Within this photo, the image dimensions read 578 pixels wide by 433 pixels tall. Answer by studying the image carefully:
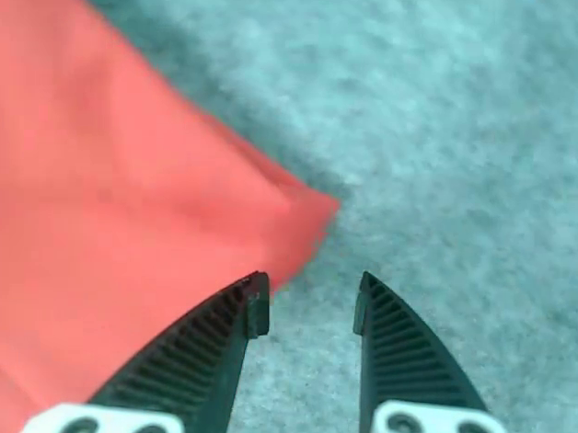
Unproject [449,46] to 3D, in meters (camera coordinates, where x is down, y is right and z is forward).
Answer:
(-0.050, 0.047, 0.122)

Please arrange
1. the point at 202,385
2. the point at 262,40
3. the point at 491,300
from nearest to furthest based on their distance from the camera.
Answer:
1. the point at 202,385
2. the point at 262,40
3. the point at 491,300

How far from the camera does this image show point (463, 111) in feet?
0.416

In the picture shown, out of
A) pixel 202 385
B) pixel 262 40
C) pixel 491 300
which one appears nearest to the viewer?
pixel 202 385

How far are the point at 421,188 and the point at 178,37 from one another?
86 mm

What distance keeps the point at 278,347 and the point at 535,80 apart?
118 mm

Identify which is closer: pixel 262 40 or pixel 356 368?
pixel 262 40

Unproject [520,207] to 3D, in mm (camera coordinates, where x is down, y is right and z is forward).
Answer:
(-3, 76, 135)

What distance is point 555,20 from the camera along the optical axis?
122 mm

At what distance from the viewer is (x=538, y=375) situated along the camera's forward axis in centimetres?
15.0

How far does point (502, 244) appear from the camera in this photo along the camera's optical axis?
0.451 ft

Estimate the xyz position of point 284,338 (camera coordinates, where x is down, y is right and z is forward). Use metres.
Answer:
(0.042, -0.001, 0.141)

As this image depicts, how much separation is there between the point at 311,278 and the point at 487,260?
0.195 feet

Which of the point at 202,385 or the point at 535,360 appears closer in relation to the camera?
the point at 202,385

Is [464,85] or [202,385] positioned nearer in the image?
[202,385]

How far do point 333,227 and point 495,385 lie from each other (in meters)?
0.086

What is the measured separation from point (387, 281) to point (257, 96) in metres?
0.073

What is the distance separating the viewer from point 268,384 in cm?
14.5

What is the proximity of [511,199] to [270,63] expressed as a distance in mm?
88

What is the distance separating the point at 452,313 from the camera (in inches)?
5.61

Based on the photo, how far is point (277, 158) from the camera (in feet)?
0.418

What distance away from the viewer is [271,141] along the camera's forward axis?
12.6 centimetres

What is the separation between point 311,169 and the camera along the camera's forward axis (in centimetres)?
12.9
